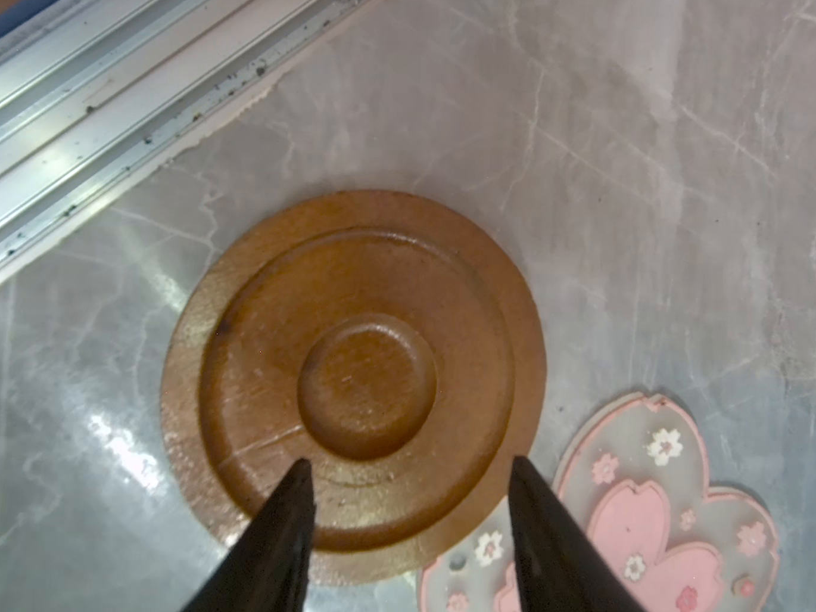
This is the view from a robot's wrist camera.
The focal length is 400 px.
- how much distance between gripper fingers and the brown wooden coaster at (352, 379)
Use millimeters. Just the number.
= 34
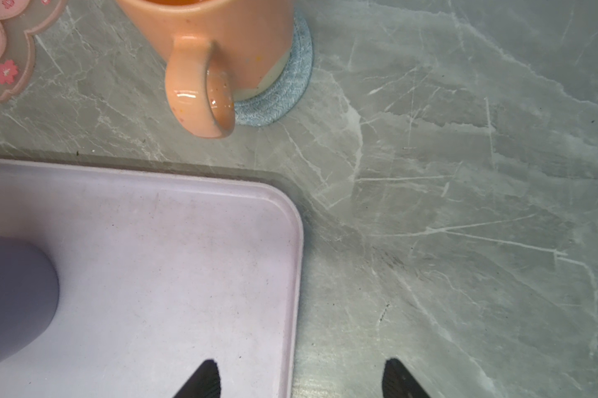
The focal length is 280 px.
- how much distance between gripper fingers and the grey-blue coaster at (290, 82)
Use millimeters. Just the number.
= 180
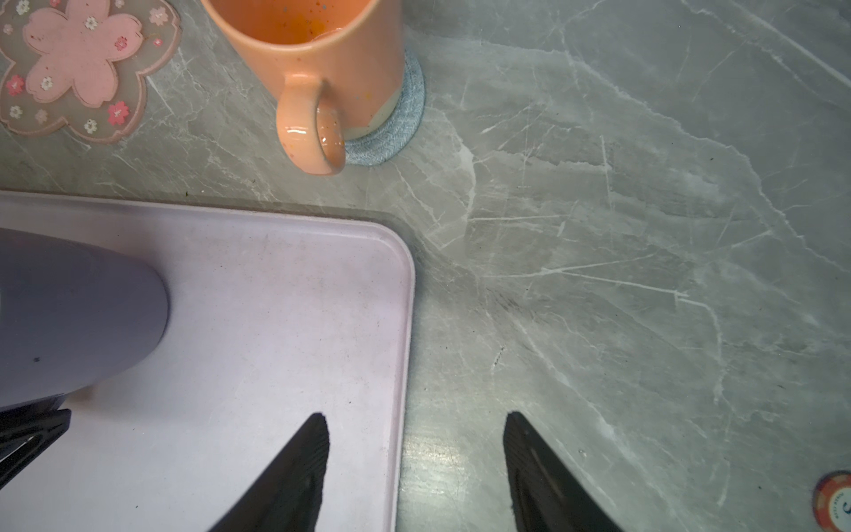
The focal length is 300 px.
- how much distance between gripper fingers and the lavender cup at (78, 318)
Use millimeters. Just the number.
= 182
